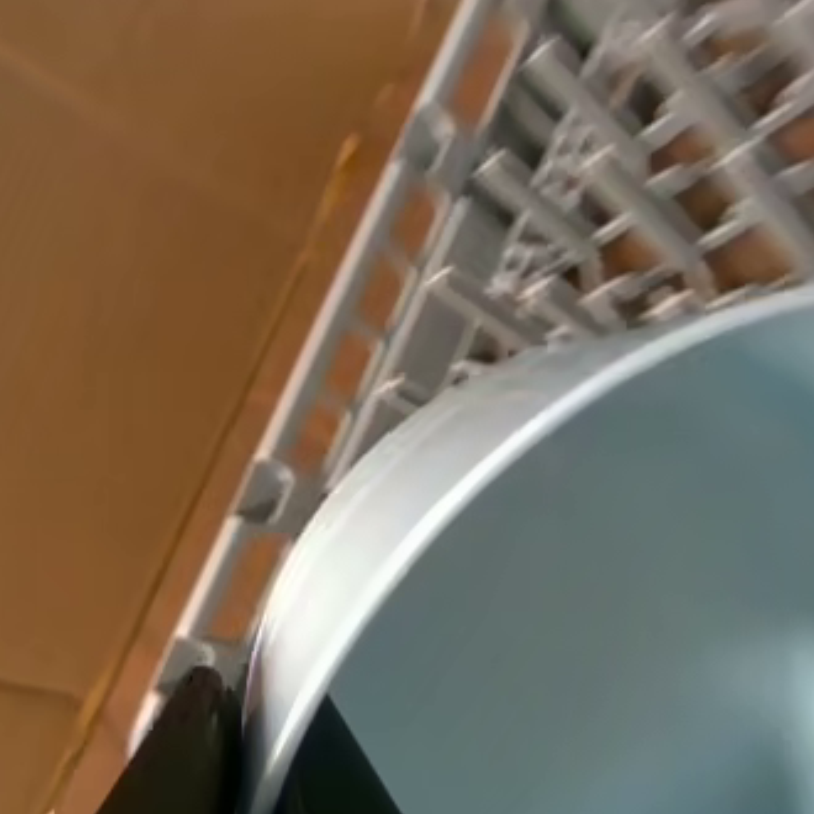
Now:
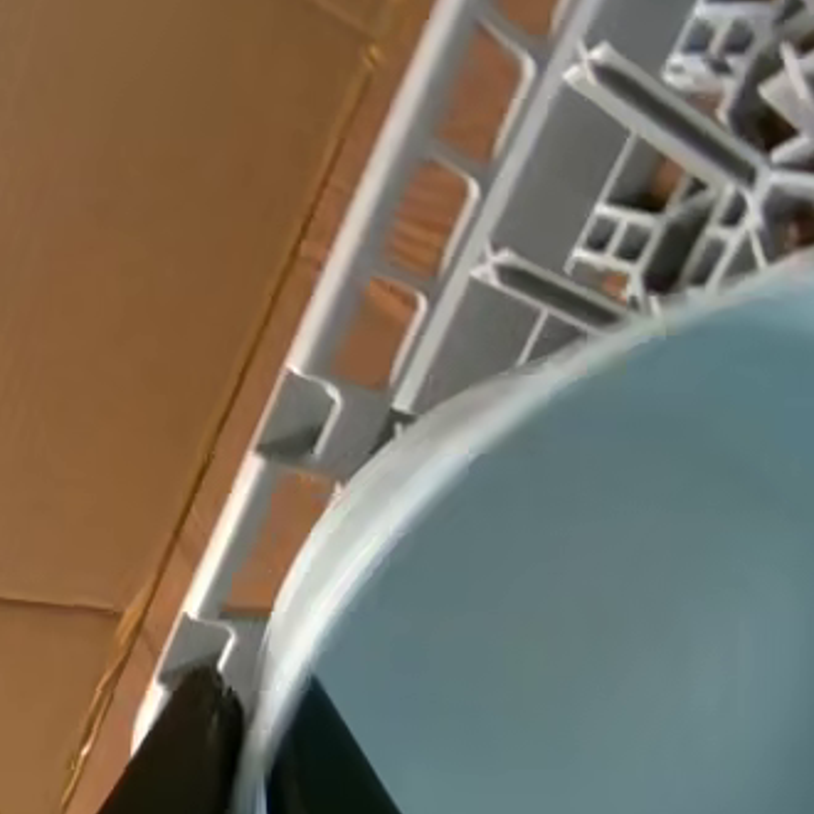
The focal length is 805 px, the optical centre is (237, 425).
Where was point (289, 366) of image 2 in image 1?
[259, 455]
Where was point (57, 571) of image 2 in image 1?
[36, 654]
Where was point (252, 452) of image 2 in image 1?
[231, 516]
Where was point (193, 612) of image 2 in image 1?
[184, 634]
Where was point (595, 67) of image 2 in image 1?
[449, 279]
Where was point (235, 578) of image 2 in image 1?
[215, 610]
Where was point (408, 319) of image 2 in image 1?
[336, 429]
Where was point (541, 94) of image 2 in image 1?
[418, 292]
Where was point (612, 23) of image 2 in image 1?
[457, 255]
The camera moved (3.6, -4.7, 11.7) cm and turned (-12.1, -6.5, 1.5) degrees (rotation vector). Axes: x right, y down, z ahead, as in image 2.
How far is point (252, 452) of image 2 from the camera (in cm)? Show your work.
Match in image 1: (231, 516)
Lens distortion: small
With the camera's turn undone = (231, 516) rotated by (12.1, 6.5, -1.5) degrees = (323, 344)
Parallax in y = 344 − 452 = -108 px
Pixels from centre = 344 − 425 = -81 px
Depth = (focal length × move down − pixels from centre × move ahead) / parallax = (805 × (-4.7) − (-81) × 11.7) / (-108) = (-3783.5 − (-947.7)) / (-108) = -2835.8 / (-108) = 26.3 cm
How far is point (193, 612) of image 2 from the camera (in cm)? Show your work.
Match in image 1: (184, 634)
Lens distortion: small
With the camera's turn undone = (184, 634) rotated by (12.1, 6.5, -1.5) degrees = (279, 459)
Parallax in y = 459 − 612 = -153 px
Pixels from centre = 459 − 425 = 34 px
Depth = (focal length × move down − pixels from centre × move ahead) / parallax = (805 × (-4.7) − 34 × 11.7) / (-153) = (-3783.5 − 397.8) / (-153) = -4181.3 / (-153) = 27.3 cm
